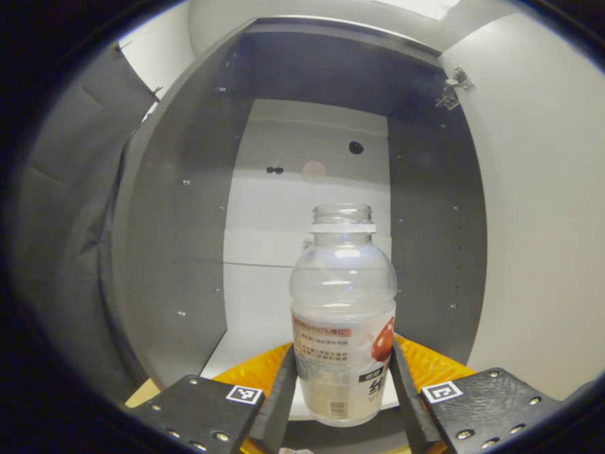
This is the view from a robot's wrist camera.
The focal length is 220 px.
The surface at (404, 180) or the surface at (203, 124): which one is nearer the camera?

the surface at (203, 124)

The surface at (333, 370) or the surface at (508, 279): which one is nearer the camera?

the surface at (333, 370)

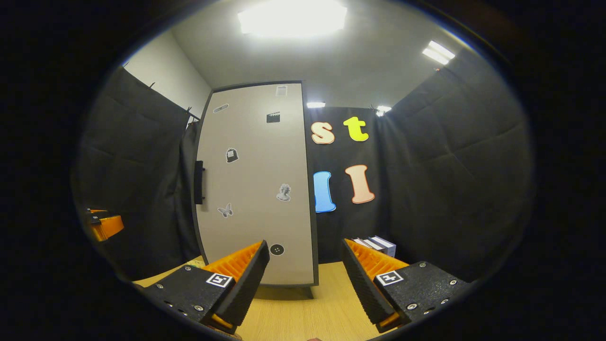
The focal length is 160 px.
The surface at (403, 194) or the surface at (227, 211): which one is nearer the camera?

the surface at (227, 211)

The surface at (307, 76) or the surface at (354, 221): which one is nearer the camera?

the surface at (354, 221)

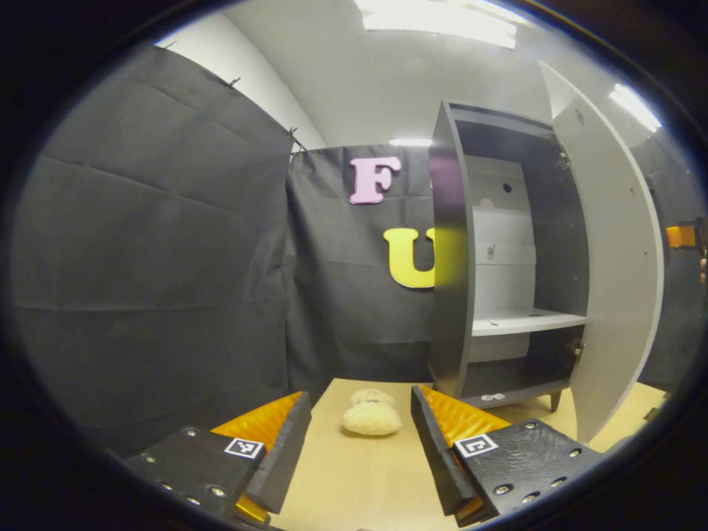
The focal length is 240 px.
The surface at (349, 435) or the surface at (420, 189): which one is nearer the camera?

the surface at (349, 435)

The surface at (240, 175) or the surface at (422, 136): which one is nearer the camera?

the surface at (240, 175)

